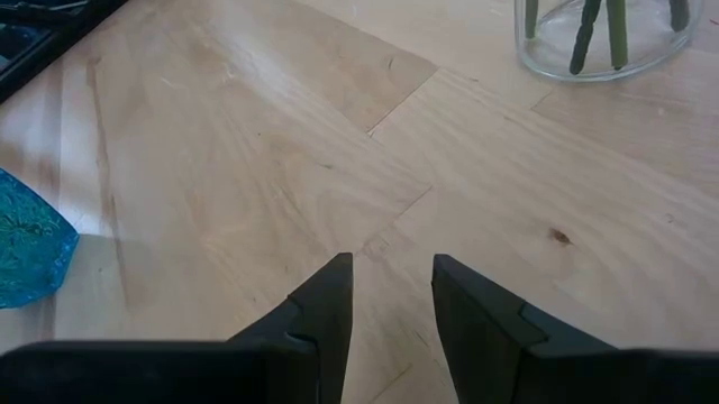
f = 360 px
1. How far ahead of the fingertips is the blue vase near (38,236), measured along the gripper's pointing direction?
3.4 inches or so.
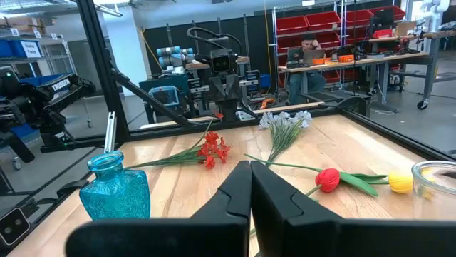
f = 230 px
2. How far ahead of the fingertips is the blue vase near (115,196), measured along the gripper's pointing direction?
5.6 inches or so.
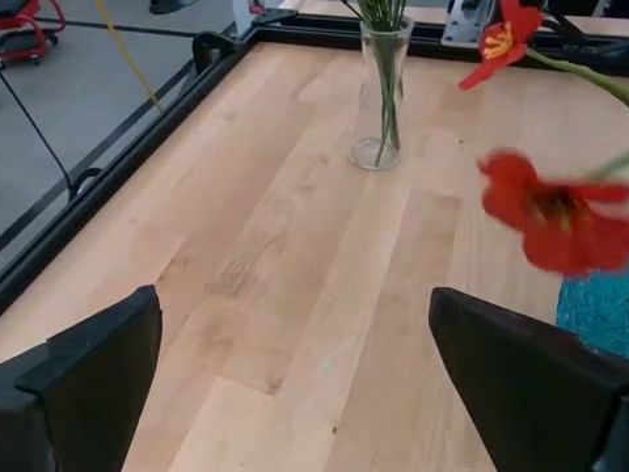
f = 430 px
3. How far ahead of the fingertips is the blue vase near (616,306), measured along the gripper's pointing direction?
4.4 inches or so.
